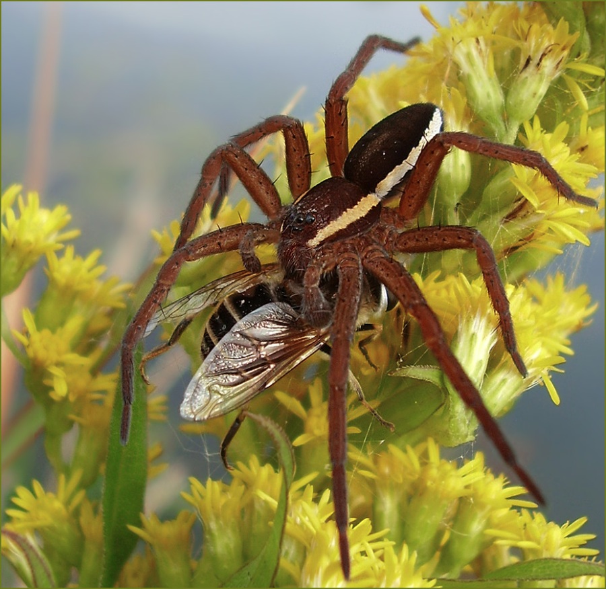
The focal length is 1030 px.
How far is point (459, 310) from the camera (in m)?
0.056
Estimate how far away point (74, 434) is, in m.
0.064
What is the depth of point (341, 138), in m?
0.069
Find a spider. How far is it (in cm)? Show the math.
Position in the image: (347, 245)
Edges: (343, 571), (403, 43)
Size in the image = sqrt((403 - 343)**2 + (571 - 43)**2) = 531 px
True size ~ 3.2 cm
Depth = focal length * true size / size in the image = 1030 * 3.2 / 531 = 6.2 cm
